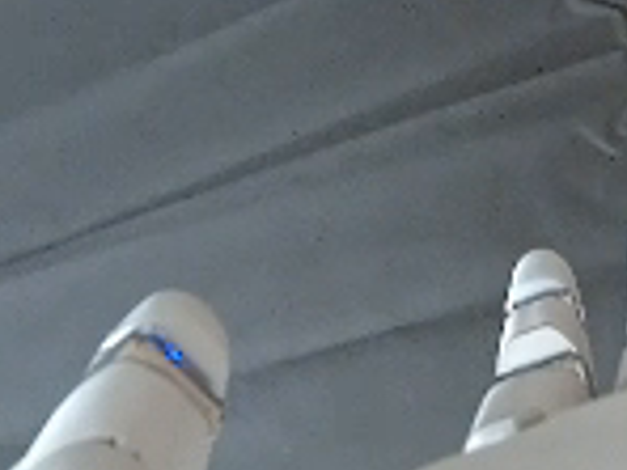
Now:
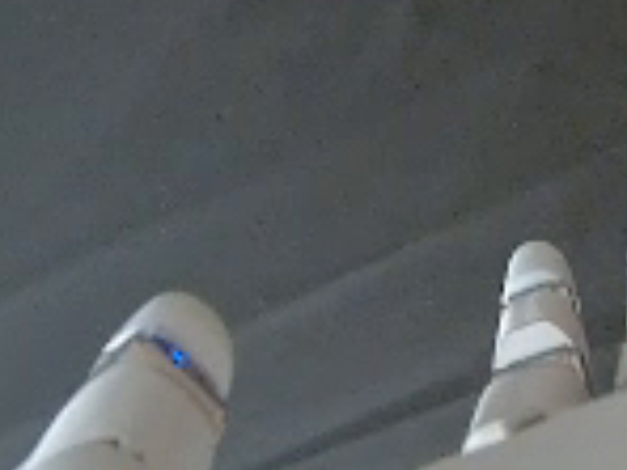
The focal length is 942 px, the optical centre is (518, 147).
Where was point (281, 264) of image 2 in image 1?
[186, 3]
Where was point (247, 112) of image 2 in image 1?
out of view
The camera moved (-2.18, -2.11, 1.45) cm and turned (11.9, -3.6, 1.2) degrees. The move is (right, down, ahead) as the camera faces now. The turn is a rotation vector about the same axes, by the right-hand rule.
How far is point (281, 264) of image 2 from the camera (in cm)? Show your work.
Match in image 1: (186, 3)
Lens distortion: small, but non-square pixels can throw off triangulation
Depth ≈ 57.4 cm
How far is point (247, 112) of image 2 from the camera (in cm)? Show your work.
Match in image 1: out of view, so can't triangulate
Depth ≈ 62.5 cm
